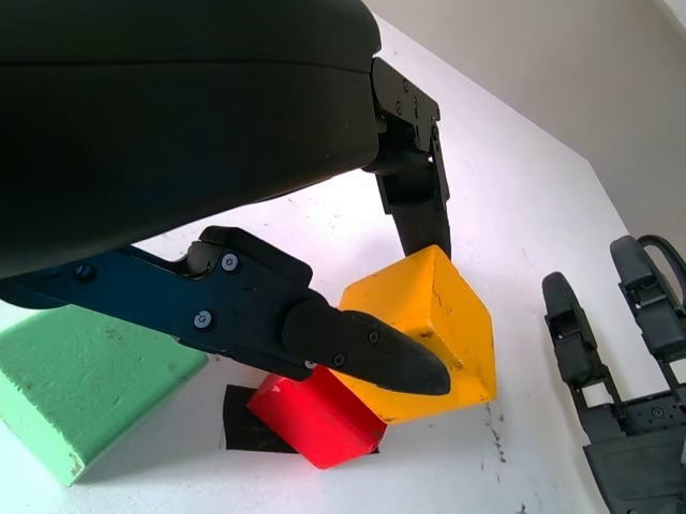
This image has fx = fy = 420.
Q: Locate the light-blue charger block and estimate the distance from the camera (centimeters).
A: Light-blue charger block not visible
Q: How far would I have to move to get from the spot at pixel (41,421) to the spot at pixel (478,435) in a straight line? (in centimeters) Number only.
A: 23.7
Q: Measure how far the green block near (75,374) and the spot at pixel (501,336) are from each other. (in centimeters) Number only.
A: 30.2
